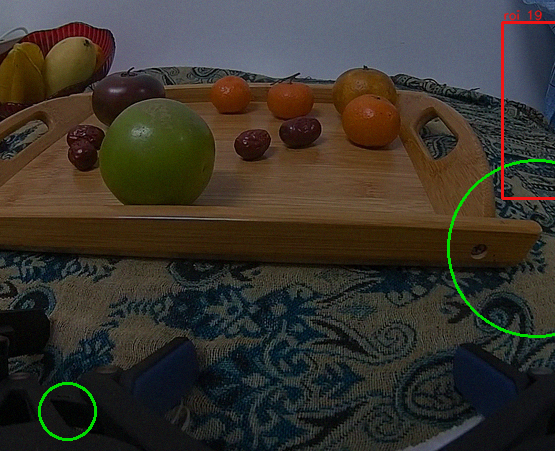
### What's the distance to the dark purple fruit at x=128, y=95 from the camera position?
318 mm.

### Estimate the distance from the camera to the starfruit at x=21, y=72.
436 mm.

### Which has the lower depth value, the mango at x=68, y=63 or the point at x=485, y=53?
The mango at x=68, y=63.

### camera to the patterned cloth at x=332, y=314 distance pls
168 mm.

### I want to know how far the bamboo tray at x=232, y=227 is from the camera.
180 mm.

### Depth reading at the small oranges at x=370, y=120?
276 mm.

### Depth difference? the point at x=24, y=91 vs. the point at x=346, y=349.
303 mm.

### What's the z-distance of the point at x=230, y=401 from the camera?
138 mm.

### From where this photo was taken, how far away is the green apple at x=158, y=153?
182 mm.

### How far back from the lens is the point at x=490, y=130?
375 mm.

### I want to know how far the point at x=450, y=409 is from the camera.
128 mm.

